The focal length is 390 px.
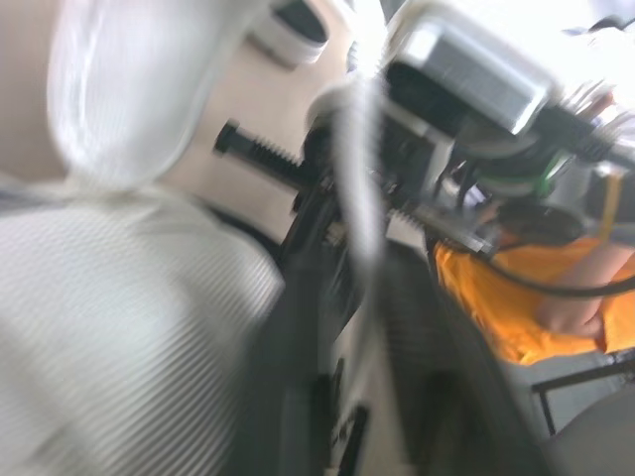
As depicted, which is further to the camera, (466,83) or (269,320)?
(466,83)

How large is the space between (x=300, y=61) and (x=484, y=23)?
0.255m

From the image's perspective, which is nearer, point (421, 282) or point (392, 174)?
point (421, 282)

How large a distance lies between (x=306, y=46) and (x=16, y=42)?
204 millimetres

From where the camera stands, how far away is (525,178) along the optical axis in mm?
256

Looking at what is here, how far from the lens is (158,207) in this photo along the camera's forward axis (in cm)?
10.7

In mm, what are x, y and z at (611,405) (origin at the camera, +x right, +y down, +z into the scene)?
(200, 116, 263)

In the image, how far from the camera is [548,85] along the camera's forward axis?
0.094 m

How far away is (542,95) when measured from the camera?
94mm

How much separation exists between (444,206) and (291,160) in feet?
0.236

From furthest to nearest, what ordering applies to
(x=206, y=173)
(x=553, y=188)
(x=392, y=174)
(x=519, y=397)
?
(x=553, y=188), (x=206, y=173), (x=392, y=174), (x=519, y=397)

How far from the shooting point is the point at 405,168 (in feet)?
0.420

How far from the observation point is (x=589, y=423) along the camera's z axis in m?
0.262

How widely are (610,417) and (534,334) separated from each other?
70.9 centimetres

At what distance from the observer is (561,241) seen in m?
0.298

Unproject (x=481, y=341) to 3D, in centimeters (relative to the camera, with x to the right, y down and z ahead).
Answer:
(2.8, 1.8, 6.6)

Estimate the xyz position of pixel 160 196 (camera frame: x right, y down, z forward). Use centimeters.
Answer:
(-4.5, -1.1, 11.3)

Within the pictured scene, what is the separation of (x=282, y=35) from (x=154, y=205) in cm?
23.6

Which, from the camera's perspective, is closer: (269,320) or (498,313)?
(269,320)

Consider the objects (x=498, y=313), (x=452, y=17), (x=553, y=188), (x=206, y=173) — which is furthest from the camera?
(x=498, y=313)

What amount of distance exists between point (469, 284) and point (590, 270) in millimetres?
246

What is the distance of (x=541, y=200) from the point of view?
27.5 cm

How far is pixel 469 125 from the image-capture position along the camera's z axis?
107 millimetres
